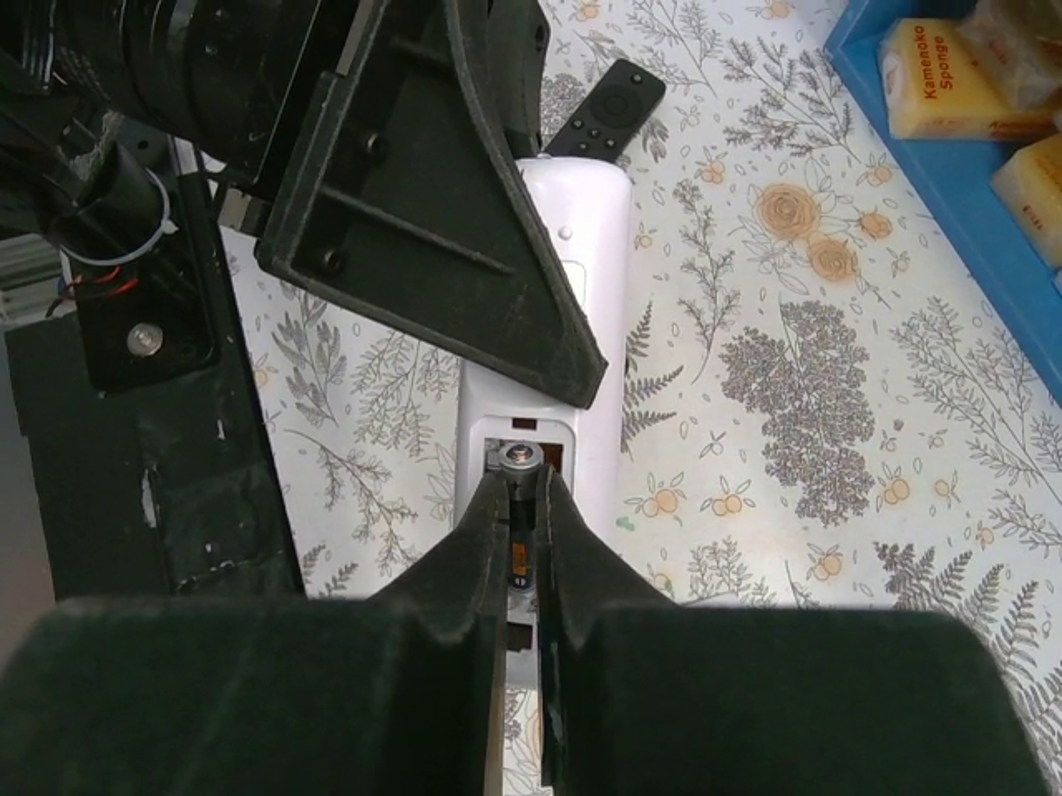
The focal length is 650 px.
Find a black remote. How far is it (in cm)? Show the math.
Position in the image: (624, 98)
Opposite edges: (584, 101), (631, 138)
Span in pixels = √((631 − 584)² + (138 − 101)²) = 60 px
True span ≈ 3.9 cm
Distance from the camera = focal length × true span ÷ span in pixels = 650 × 3.9 ÷ 60 = 42.2 cm
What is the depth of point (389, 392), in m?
0.365
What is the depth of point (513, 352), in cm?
15.9
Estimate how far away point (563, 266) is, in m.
0.163
